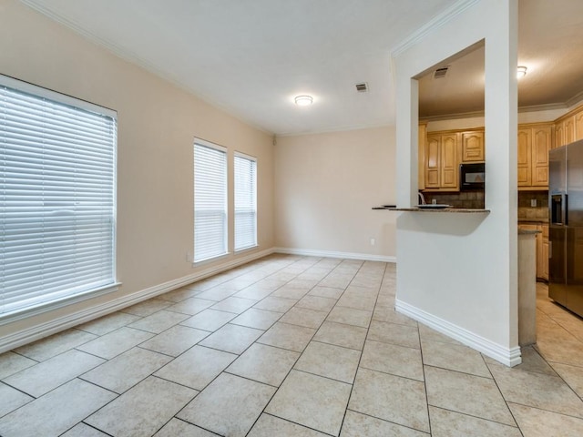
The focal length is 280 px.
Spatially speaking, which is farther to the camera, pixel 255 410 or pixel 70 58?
pixel 70 58

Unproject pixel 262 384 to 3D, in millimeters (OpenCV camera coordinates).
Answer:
(-184, 1067, 1768)

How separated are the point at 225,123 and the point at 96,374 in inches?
157

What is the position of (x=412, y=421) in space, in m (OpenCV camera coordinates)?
(0.64, 1.08, 1.46)

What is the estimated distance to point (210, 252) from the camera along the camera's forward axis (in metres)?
4.58

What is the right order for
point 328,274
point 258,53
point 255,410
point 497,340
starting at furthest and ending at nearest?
point 328,274, point 258,53, point 497,340, point 255,410

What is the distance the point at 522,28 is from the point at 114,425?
440cm

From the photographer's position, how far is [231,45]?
288 centimetres

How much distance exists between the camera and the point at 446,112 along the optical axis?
4793 millimetres

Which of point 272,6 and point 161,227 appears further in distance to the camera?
point 161,227

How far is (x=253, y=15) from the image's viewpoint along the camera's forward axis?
2.45m

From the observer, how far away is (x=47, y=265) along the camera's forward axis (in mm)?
2453

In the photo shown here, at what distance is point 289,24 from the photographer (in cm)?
256

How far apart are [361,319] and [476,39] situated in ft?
8.61

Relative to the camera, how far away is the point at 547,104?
4.36 metres

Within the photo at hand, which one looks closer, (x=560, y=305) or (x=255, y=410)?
(x=255, y=410)

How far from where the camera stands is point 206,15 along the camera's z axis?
2.45m

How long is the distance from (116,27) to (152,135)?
1.11 metres

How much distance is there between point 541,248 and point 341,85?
3.81 meters

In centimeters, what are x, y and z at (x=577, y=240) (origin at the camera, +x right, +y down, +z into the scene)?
(278, 22, 268)

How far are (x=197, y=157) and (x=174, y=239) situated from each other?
1317 mm

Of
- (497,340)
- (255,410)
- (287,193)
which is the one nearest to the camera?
(255,410)

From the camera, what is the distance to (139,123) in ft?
10.6
